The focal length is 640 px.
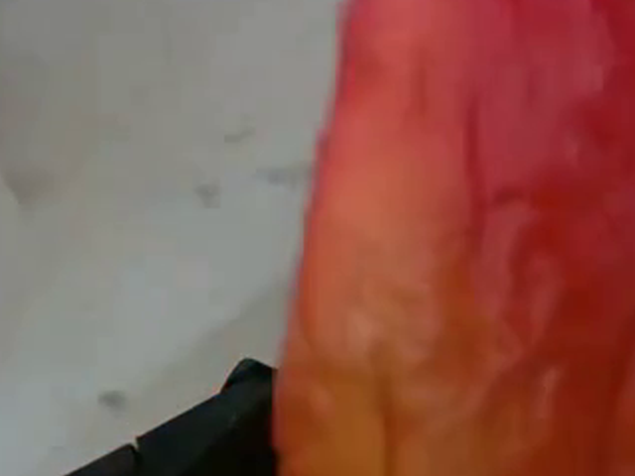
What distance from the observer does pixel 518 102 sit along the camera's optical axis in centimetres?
6.9

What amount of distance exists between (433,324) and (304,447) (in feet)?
0.07

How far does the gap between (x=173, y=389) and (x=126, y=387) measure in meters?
0.01

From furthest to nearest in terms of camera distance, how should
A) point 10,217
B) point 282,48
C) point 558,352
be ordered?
1. point 10,217
2. point 282,48
3. point 558,352

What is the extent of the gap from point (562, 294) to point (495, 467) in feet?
0.07

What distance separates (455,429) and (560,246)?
23mm

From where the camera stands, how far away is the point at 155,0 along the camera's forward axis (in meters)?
0.15

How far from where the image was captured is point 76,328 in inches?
6.00

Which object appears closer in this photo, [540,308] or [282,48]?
[540,308]

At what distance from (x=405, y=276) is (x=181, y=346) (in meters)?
0.08

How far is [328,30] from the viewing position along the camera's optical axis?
0.429 ft

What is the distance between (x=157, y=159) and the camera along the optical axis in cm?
14.5

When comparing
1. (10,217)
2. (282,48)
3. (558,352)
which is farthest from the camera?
(10,217)

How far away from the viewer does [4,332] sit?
160 mm

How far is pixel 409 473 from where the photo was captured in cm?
6.9

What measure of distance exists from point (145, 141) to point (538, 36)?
9.8 cm

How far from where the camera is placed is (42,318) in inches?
6.14

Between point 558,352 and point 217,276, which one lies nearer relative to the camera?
point 558,352

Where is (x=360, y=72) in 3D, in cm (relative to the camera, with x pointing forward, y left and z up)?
(7.8, -0.5, 2.0)

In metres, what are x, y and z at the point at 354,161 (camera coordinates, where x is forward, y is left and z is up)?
(0.075, -0.005, 0.009)

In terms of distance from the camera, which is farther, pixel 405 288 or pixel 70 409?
pixel 70 409

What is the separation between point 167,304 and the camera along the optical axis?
14.4cm

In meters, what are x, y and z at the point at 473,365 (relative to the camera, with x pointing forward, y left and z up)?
(0.067, -0.017, -0.014)
